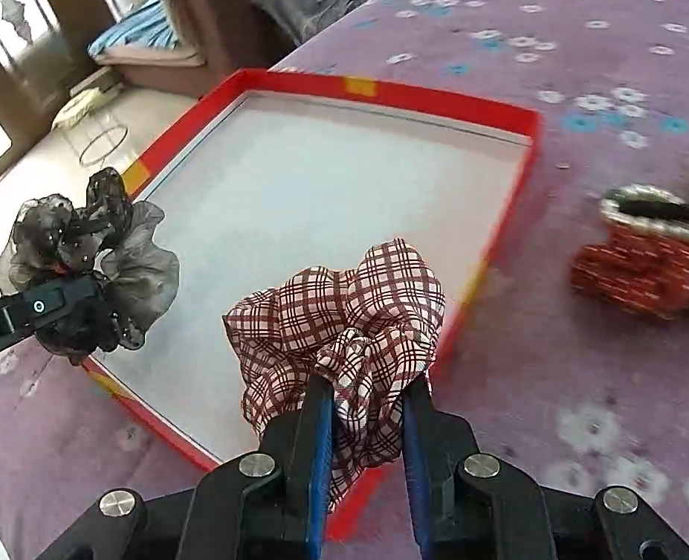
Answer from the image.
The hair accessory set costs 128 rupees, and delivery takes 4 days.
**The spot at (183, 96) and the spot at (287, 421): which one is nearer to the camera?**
The spot at (287, 421).

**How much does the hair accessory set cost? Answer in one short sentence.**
The hair accessory set costs 128 rupees.

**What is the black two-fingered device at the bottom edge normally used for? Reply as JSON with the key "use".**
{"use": "gripping and picking up objects"}

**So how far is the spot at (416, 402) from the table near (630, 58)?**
390 millimetres.

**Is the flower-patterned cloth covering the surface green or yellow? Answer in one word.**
Purple

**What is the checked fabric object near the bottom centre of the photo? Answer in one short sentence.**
It is a fabric scrunchie for tying hair.

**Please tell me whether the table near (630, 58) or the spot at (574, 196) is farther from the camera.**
The table near (630, 58).

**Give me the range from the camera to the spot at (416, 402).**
101 millimetres.

